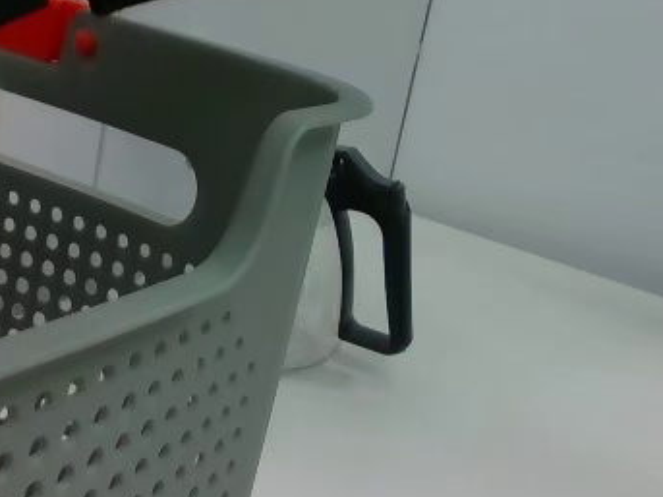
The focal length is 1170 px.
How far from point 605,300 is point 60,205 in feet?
1.721

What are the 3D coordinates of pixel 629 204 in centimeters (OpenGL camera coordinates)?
(23.0, 3.5, -91.6)

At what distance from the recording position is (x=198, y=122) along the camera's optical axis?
0.380 m

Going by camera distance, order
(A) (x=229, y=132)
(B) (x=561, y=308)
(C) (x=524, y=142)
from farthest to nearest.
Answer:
(C) (x=524, y=142) > (B) (x=561, y=308) > (A) (x=229, y=132)

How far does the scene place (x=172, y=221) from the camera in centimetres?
39.4

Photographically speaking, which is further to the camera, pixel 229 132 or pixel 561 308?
pixel 561 308

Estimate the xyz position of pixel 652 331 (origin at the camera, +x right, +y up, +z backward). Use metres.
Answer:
(0.216, -0.056, -0.801)

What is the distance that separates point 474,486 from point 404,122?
479mm

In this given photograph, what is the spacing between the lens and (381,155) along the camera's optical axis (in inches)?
37.97

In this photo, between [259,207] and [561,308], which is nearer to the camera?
[259,207]

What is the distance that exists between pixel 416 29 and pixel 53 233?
57.4cm

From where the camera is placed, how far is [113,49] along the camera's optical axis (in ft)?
1.293

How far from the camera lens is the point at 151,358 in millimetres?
266

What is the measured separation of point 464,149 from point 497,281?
15.8cm

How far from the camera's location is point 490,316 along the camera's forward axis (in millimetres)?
763

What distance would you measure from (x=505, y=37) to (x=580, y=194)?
0.136 metres

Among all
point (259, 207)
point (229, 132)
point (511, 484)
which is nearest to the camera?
point (259, 207)

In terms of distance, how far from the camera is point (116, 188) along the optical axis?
26.18 inches

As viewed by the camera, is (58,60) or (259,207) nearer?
(259,207)

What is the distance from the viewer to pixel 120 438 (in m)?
0.270

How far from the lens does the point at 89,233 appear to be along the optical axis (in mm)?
410

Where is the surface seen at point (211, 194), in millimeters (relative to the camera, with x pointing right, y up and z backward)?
(-39, 18, -382)

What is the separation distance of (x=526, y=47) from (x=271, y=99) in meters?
0.590
